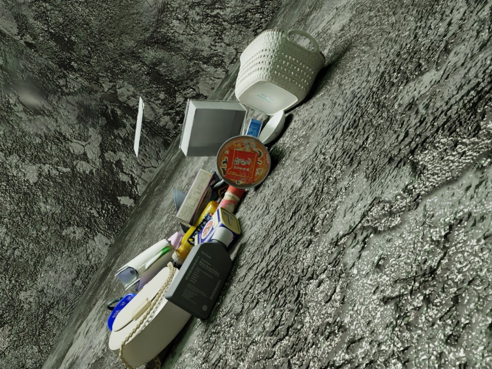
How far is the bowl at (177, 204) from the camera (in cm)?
141.6
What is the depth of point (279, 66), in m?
1.136
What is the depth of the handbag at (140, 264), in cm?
123.7
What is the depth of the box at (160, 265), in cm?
141.5
